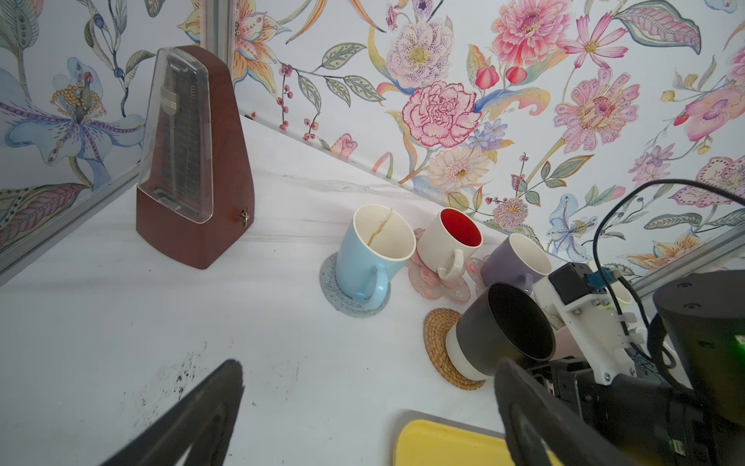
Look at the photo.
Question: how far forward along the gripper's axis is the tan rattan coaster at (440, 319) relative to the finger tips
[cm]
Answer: 23.3 cm

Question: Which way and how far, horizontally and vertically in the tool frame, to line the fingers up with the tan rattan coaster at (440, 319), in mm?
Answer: right 113 mm, down 207 mm

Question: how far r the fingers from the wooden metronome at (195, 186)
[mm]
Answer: 252 mm

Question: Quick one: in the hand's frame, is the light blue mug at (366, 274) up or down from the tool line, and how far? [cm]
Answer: down 9.5 cm

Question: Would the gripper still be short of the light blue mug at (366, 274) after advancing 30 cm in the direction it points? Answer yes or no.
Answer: no

